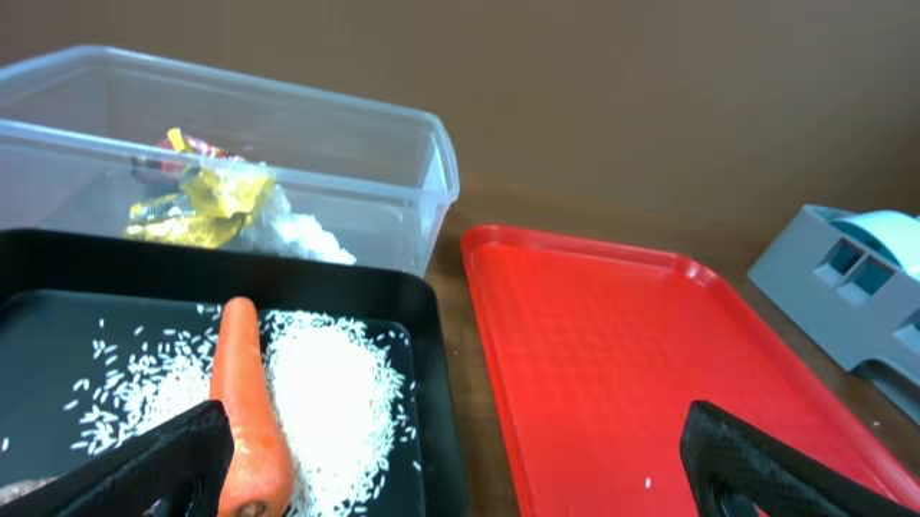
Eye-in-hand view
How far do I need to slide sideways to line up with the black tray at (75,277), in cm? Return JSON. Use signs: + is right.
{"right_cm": -24.4}
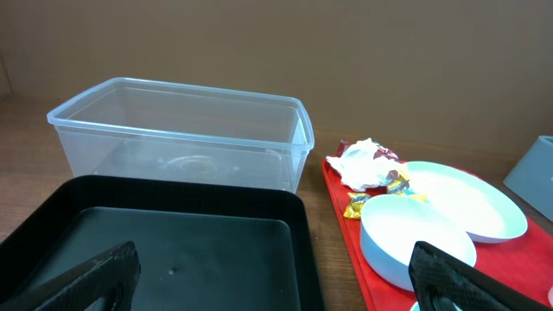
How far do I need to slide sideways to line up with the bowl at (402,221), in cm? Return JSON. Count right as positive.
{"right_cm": 15.6}
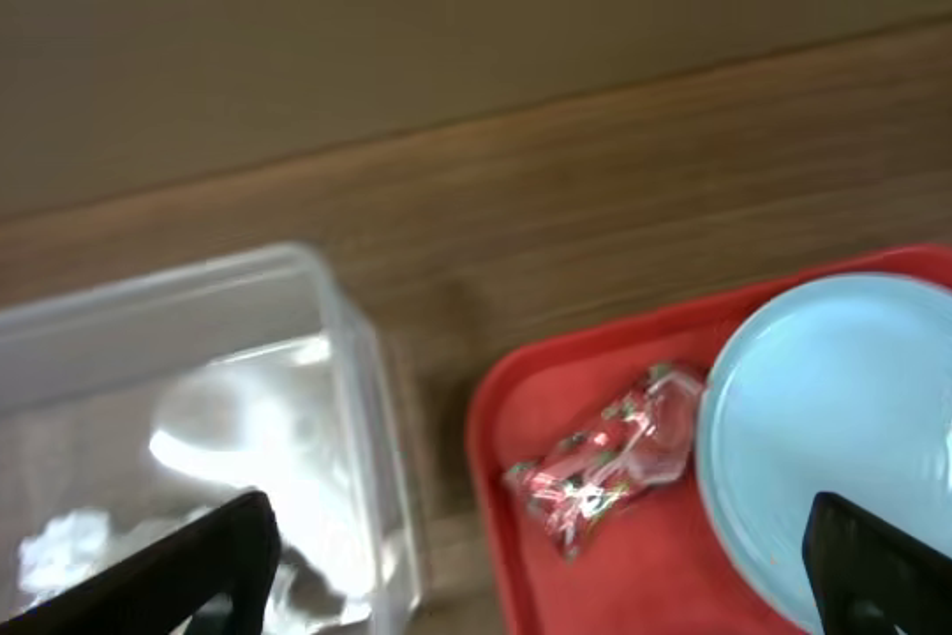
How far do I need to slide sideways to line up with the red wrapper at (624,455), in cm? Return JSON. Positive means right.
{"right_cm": 4.0}
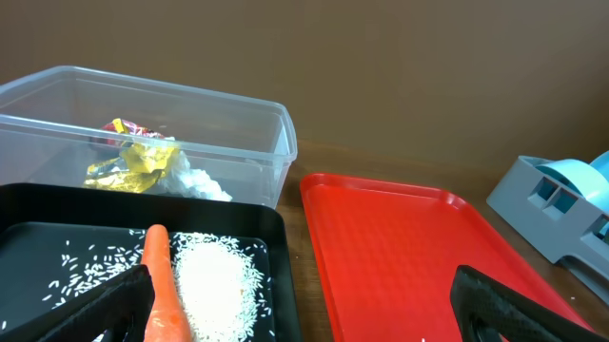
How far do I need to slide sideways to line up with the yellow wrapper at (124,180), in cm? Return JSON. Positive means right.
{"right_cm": -19.3}
